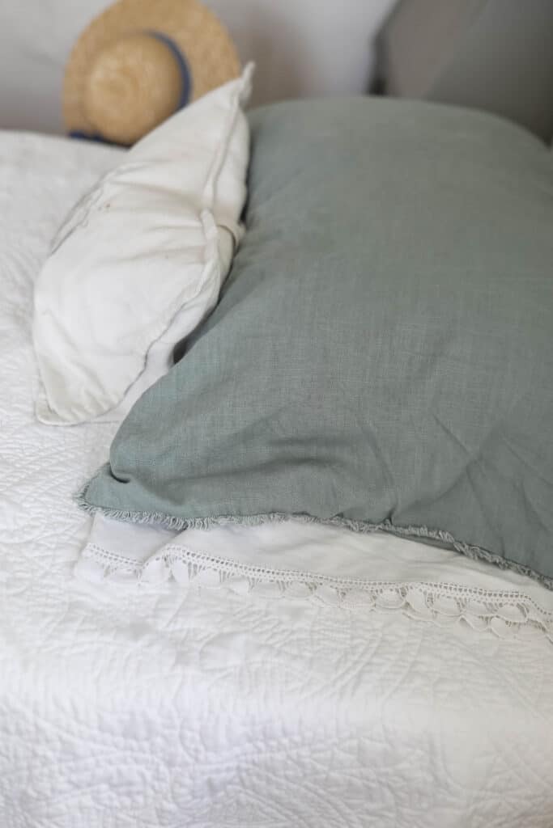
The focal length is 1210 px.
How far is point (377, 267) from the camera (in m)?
1.110
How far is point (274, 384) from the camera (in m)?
1.082
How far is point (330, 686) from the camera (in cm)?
100.5
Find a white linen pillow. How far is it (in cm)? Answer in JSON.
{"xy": [140, 260], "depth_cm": 114.8}
